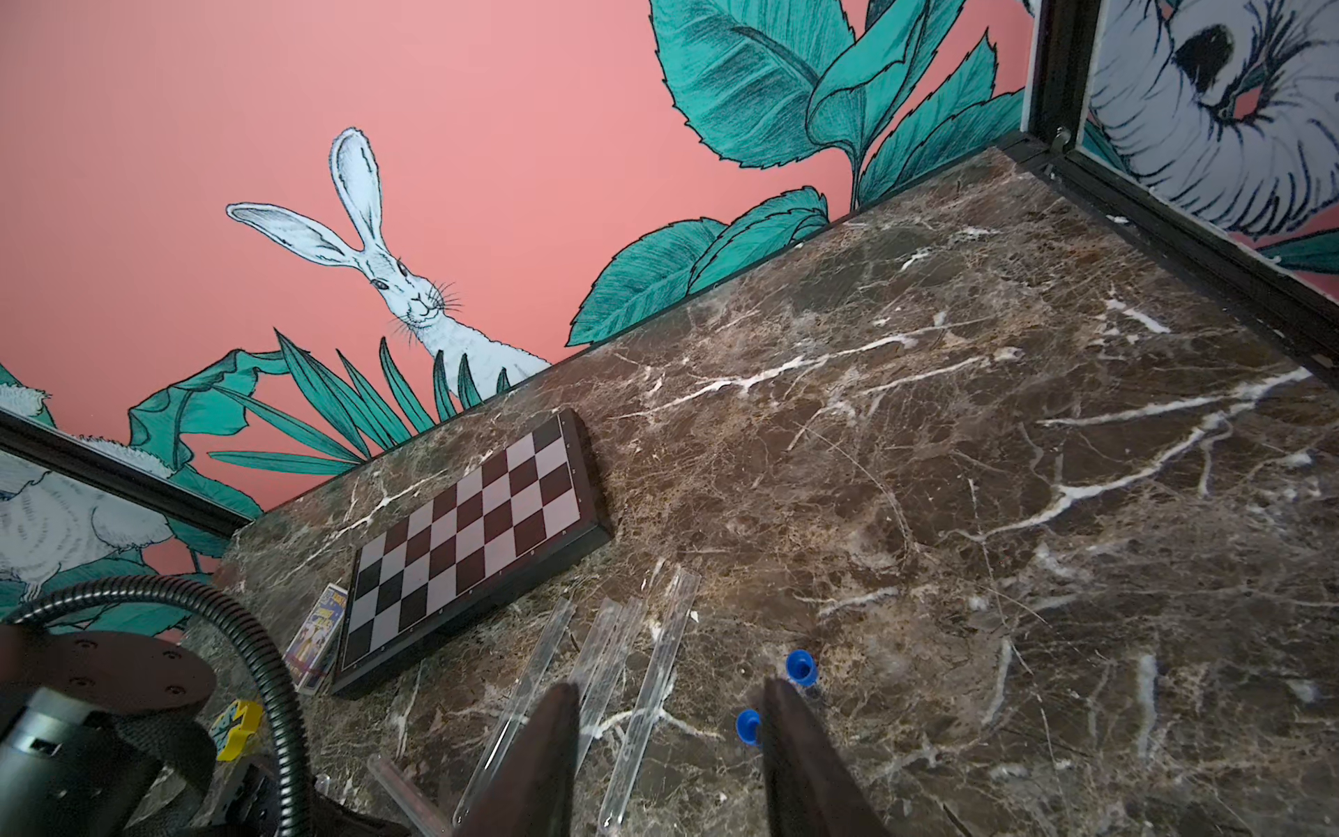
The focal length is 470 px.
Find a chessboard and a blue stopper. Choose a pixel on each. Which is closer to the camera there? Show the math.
Chessboard: at (513, 524), depth: about 41.7 cm
Blue stopper: at (802, 669), depth: about 27.3 cm
Compare the depths: 27.3 < 41.7
Closer: blue stopper
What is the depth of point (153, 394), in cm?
59.1
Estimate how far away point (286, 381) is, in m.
0.602
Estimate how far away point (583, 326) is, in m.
0.591
